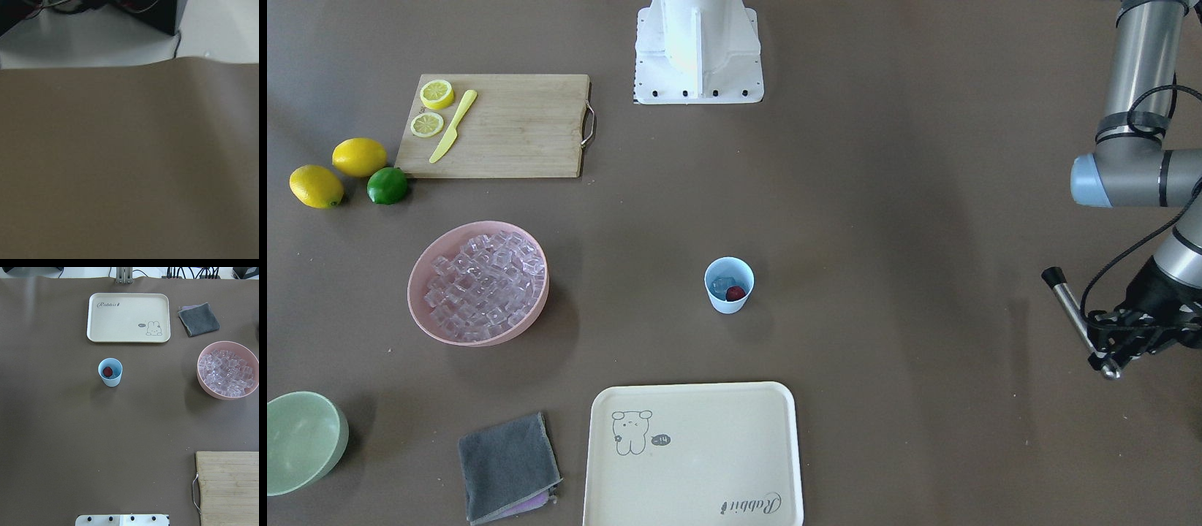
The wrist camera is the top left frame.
### What depth does the camera see point (210, 130) at?
1. 23.5 centimeters
2. 38.3 centimeters
2. 38.3 centimeters

### Estimate the distance between the camera and the brown table at (76, 186).
1. 32.7 centimeters
2. 18.2 centimeters
3. 10.1 centimeters
1. 32.7 centimeters

### In terms of distance to the camera, which is greater: point (62, 178) or point (70, 82)?
1. point (62, 178)
2. point (70, 82)
2. point (70, 82)

### Is point (32, 91) at a shallower depth than point (6, 187)?
1. Yes
2. No
2. No

### Point (79, 6) from the brown table at (76, 186), distance?
1. 35.9 centimeters
2. 18.6 centimeters
3. 9.7 centimeters
4. 5.0 centimeters
1. 35.9 centimeters

### Depth of point (86, 163) from the viewer?
1. 23.1 centimeters
2. 15.6 centimeters
3. 10.6 centimeters
4. 34.2 centimeters
4. 34.2 centimeters

### Determine whether point (79, 6) is positioned at a distance of less than 30 centimeters from the camera.
1. Yes
2. No
2. No

